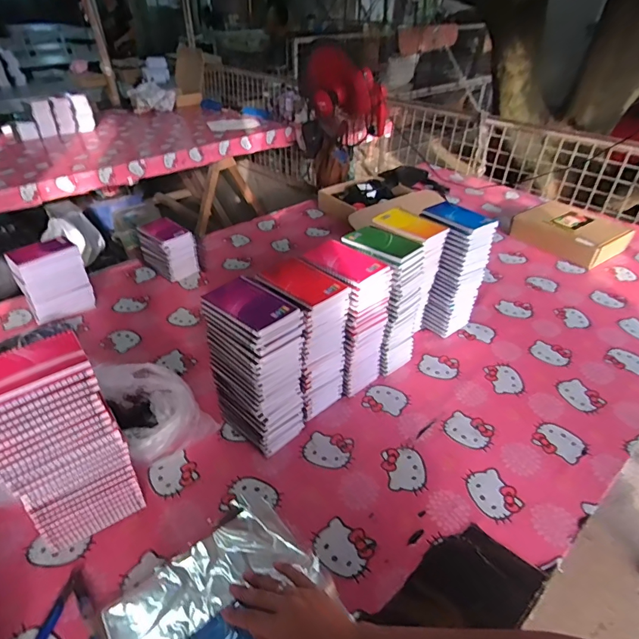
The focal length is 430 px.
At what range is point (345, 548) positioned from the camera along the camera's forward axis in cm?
61.8

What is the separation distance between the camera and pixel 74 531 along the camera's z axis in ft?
1.977

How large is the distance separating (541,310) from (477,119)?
1161mm

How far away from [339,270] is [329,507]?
384 mm

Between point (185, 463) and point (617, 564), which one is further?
point (617, 564)

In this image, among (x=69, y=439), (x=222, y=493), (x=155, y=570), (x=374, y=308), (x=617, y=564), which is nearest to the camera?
(x=69, y=439)

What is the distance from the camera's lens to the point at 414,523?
651mm

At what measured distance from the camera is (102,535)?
628 millimetres

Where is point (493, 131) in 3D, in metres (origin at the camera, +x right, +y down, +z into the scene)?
(0.752, -0.811, 1.898)

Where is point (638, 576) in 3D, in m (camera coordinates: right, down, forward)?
(1.134, 0.915, 1.526)

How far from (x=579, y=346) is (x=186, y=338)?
924 mm

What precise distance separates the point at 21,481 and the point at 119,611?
211 mm

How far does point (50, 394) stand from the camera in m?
0.487

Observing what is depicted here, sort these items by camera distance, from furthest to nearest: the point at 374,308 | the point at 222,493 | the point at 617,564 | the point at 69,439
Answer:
the point at 617,564
the point at 374,308
the point at 222,493
the point at 69,439

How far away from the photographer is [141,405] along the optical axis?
814 mm

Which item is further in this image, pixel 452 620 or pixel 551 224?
pixel 551 224

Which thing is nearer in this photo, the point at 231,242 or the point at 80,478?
the point at 80,478

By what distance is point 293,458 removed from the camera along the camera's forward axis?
740 millimetres

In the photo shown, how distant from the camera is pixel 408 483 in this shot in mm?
708

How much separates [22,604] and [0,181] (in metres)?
1.945

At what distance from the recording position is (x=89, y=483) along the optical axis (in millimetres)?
580

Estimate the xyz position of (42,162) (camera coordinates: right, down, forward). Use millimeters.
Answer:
(-1355, -767, 2092)

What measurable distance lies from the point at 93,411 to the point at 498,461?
0.649 meters
